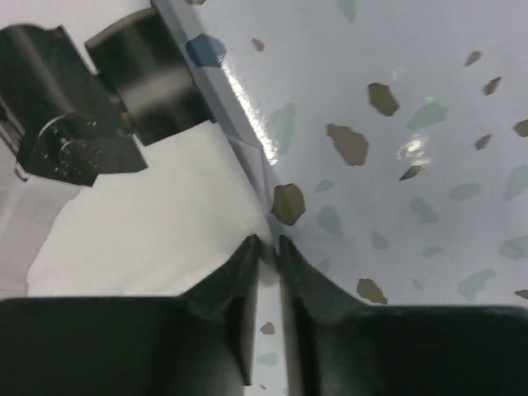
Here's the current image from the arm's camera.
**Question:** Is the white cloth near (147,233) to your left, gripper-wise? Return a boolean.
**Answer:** True

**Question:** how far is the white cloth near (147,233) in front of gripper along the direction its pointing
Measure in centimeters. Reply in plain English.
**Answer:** Projected onto the approach axis, the distance from the fingertips to the white cloth near (147,233) comes to 0.6 centimeters.

